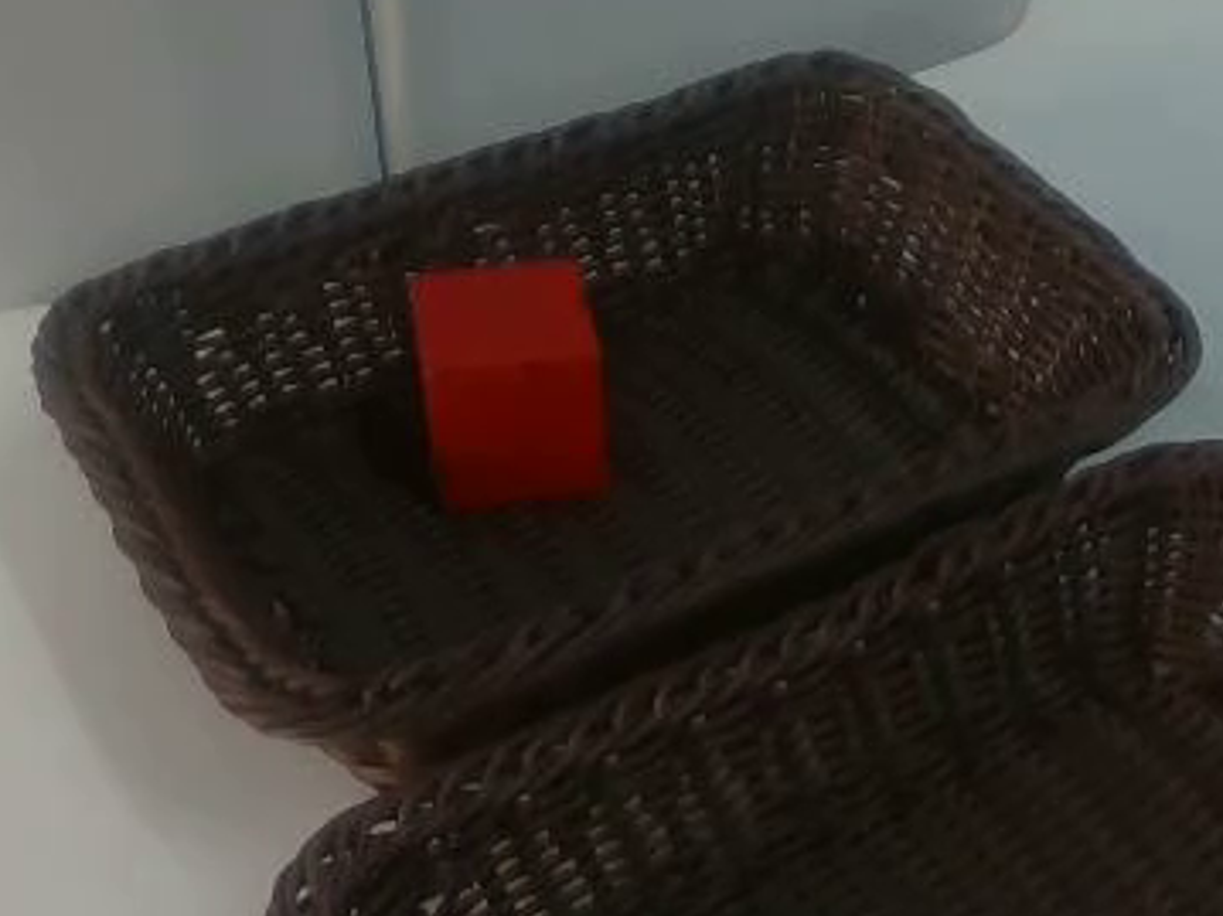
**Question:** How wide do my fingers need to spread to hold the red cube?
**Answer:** 49 mm

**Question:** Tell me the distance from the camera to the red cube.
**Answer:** 577 mm

